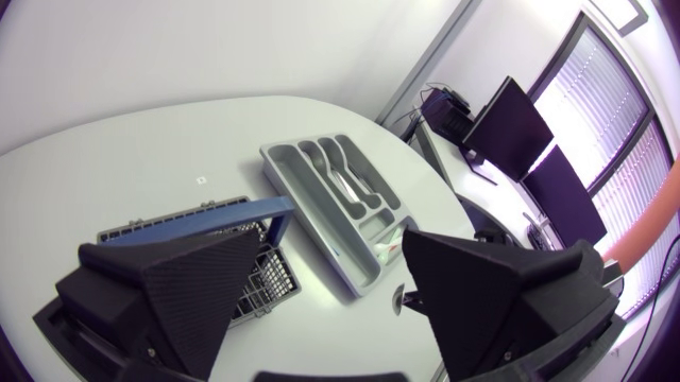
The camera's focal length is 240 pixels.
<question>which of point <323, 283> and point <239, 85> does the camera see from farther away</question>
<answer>point <239, 85></answer>
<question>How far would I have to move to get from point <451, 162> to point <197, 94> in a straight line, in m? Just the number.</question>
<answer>1.133</answer>
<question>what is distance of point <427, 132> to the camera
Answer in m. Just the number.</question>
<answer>1.261</answer>
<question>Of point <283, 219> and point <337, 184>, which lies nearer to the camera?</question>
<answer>point <283, 219></answer>
